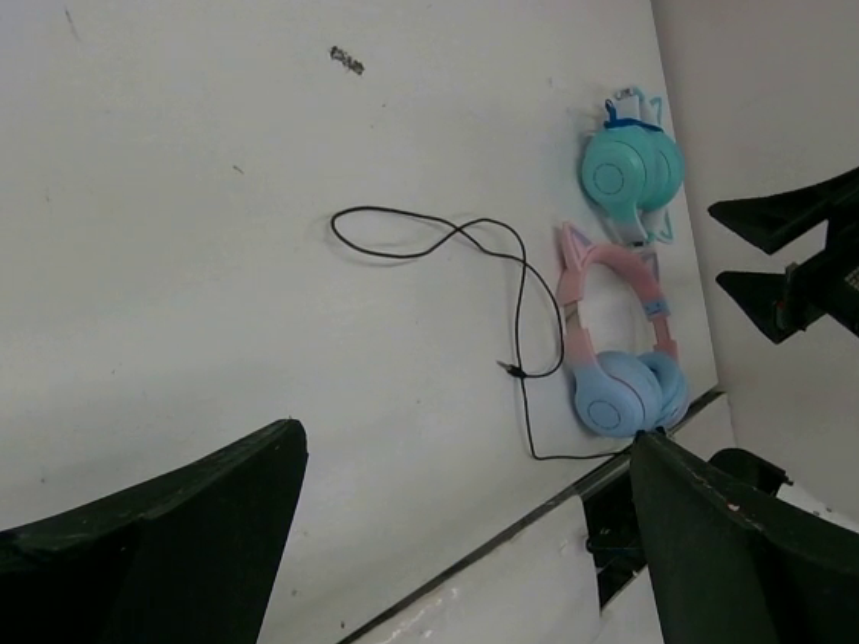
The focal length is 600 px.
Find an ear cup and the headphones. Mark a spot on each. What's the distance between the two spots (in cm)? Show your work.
Ear cup: pixel (661, 364), depth ≈ 62.9 cm
Headphones: pixel (633, 165), depth ≈ 60.0 cm
Difference in the image plane ≈ 20.2 cm
Depth difference = 62.9 - 60.0 = 2.9 cm
Total distance = √(difference in the image plane² + depth difference²) = √(20.2² + 2.9²) = 20.4 cm
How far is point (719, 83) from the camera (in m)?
0.796
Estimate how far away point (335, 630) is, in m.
0.388
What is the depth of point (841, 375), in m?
0.772
